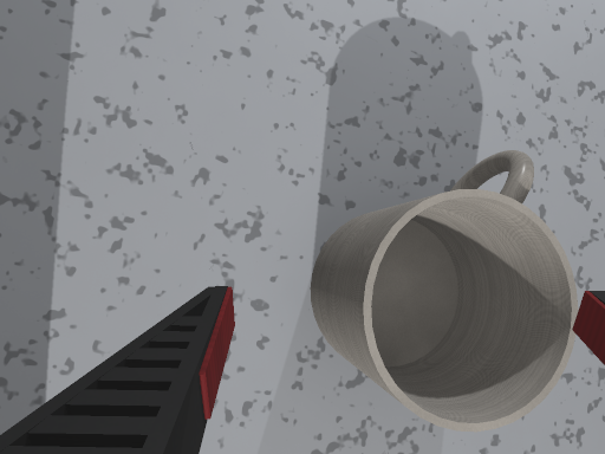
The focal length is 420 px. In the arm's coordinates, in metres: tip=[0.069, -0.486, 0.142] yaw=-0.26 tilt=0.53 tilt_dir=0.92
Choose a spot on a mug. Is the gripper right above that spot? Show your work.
Mug: at (453, 299)
Going straight down, the gripper lands at: (301, 279)
Gap right in the image ≈ 0.088 m
Gap up in the image ≈ -0.012 m
Image right, in the arm's axes = (cos(yaw), sin(yaw)) = (cos(-0.26), sin(-0.26)) = (0.966, -0.257)
Image up, in the arm's axes = (-sin(yaw), cos(yaw)) = (0.257, 0.966)
Move = gap right × image right + gap up × image up = 0.088 × (0.966, -0.257) + (-0.012) × (0.257, 0.966) = (0.082, -0.034) m
Goal = tip + move = (0.069, -0.486) + (0.082, -0.034) = (0.151, -0.520) m
Distance to move = √(0.082² + (-0.034)²) = 0.089 m
Lined up (within 0.02 m)? 0.089 ≥ 0.02, so no
